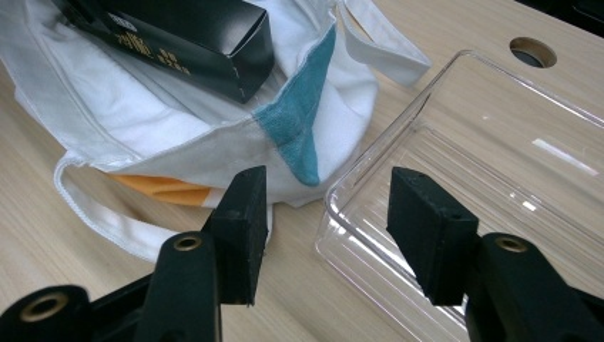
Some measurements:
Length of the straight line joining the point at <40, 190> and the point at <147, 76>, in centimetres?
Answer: 11.6 centimetres
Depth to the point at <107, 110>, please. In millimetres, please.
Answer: 235 millimetres
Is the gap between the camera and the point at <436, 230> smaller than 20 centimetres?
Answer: yep
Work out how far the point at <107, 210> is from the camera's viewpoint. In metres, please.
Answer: 0.183 metres
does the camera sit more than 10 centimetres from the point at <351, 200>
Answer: yep
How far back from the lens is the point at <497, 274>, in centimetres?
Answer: 6.0 centimetres
